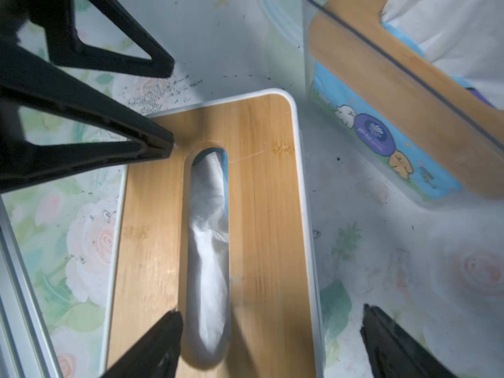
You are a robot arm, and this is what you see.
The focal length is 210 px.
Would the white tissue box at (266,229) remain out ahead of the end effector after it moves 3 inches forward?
no
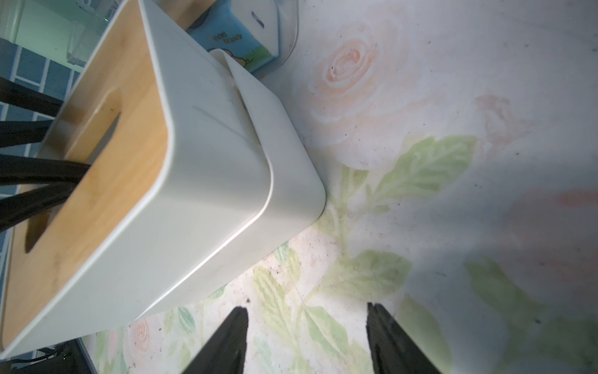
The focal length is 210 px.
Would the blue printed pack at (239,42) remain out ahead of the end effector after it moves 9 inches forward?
no
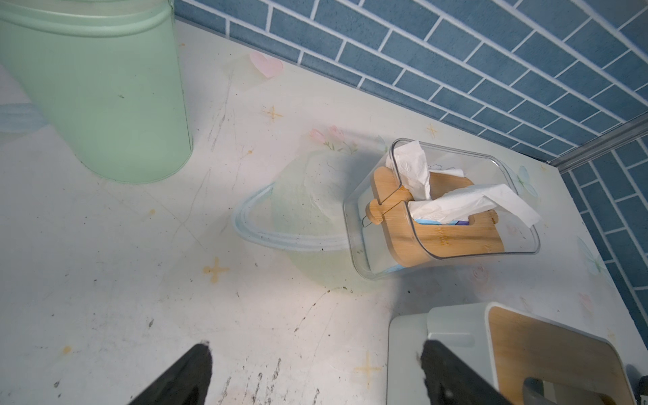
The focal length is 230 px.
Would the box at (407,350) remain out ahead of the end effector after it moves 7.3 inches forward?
no
